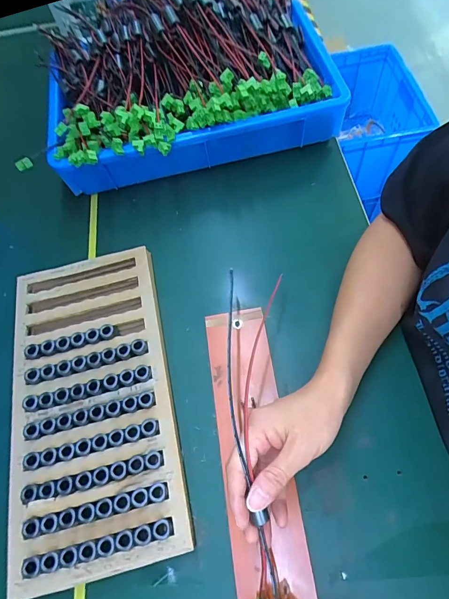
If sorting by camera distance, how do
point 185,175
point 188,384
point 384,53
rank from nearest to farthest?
point 188,384 → point 185,175 → point 384,53

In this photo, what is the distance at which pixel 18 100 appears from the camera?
58.4cm

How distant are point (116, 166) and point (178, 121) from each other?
10.4 centimetres

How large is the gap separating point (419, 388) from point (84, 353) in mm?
380

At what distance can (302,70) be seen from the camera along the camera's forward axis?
0.510 metres

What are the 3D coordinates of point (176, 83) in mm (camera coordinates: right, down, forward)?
(-62, -287, 504)

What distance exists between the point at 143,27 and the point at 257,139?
0.653 ft

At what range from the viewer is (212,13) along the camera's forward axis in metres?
0.457

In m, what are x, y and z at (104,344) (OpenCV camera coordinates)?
(-0.139, 0.054, 0.434)

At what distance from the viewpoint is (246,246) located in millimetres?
517

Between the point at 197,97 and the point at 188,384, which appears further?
the point at 197,97

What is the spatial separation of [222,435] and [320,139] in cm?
45.0

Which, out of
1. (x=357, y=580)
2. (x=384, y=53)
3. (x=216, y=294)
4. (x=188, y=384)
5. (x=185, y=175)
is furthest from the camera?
(x=384, y=53)

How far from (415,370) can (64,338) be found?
1.326ft

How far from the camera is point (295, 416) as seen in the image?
0.316 m

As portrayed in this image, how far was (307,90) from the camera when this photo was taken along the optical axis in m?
0.502

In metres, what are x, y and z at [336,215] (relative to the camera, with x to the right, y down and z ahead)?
(0.159, -0.117, 0.511)

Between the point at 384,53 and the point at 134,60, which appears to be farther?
the point at 384,53

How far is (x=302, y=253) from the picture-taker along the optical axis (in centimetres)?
49.9

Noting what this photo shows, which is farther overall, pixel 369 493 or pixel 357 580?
pixel 369 493

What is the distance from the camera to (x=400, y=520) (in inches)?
13.16

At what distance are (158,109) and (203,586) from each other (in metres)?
0.548

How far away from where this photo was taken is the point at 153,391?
40.5 cm
